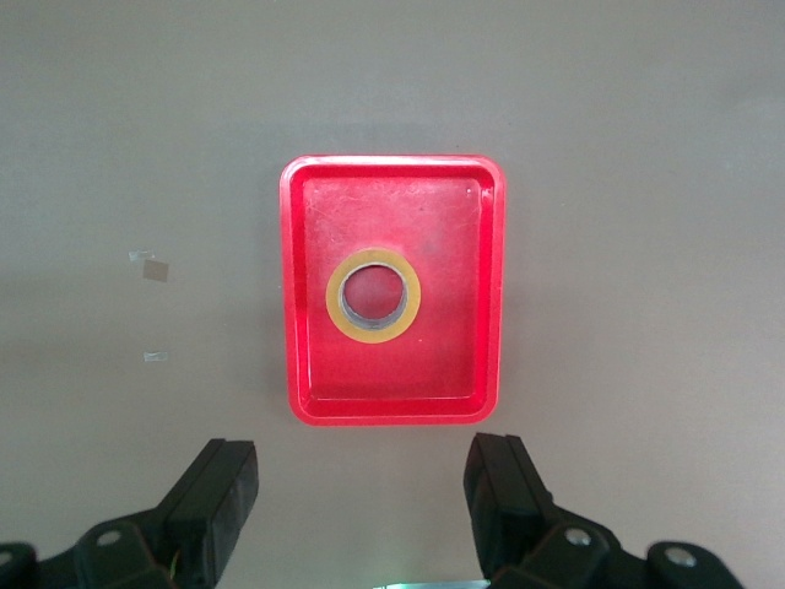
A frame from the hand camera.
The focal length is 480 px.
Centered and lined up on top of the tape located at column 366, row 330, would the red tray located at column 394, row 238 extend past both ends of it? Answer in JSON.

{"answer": "yes"}

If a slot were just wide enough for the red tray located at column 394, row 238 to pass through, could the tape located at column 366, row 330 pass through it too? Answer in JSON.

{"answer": "yes"}

